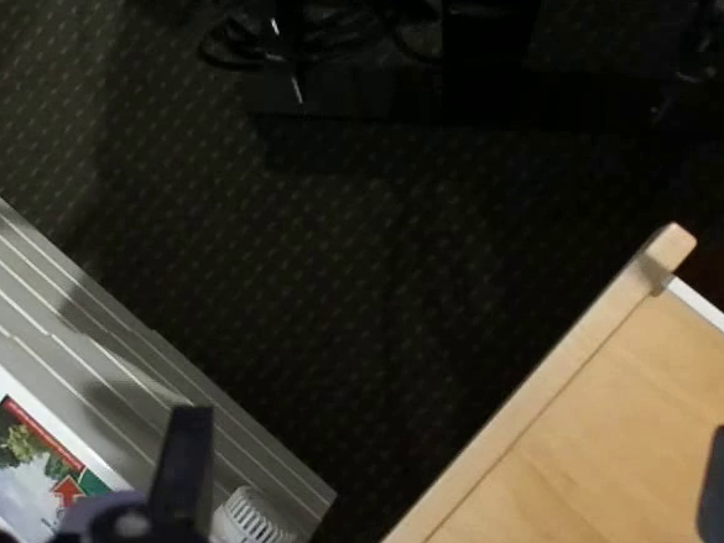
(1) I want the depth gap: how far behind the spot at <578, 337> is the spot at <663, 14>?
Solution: 0.71m more distance.
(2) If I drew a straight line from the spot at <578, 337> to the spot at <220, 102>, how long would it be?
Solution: Looks like 0.88m.
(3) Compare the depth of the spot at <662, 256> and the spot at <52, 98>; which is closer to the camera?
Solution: Pretty sure it's the spot at <662, 256>.
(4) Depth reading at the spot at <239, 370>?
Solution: Maybe 1.29m.
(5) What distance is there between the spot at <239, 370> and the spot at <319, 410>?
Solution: It's about 0.13m.
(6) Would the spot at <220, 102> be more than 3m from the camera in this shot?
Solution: No.
